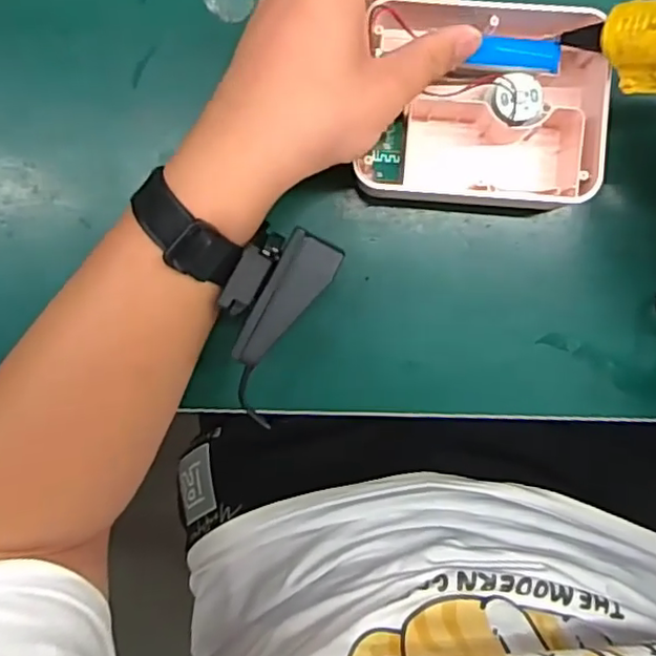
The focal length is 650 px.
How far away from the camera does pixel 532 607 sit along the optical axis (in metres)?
0.42

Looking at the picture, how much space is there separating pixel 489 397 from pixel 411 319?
0.219ft

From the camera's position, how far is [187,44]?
1.204 ft

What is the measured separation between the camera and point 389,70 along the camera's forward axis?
29.5cm

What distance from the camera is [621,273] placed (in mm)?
372

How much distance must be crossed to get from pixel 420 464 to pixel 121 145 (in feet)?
1.32

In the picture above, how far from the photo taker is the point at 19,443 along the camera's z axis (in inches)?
12.54

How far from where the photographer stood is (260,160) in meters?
0.28

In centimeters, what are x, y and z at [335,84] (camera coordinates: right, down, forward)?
(0.3, -10.7, 28.2)

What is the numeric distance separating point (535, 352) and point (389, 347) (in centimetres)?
8.6

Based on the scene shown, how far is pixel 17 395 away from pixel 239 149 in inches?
6.43

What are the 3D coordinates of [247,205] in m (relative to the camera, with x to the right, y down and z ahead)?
(-0.036, -0.055, 0.289)

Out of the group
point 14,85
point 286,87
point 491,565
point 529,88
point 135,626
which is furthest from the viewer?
point 135,626

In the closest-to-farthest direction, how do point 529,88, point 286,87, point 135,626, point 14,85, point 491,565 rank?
point 286,87 → point 529,88 → point 14,85 → point 491,565 → point 135,626

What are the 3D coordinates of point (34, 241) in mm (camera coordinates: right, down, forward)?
(-173, -51, 381)

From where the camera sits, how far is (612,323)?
37.6cm

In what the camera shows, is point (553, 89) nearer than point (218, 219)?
No

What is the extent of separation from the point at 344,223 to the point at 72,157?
165mm

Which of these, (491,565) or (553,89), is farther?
(491,565)

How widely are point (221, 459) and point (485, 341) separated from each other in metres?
0.28

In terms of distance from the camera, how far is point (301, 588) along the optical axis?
481 millimetres

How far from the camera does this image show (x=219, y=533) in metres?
0.53

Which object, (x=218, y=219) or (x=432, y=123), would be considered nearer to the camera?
(x=218, y=219)
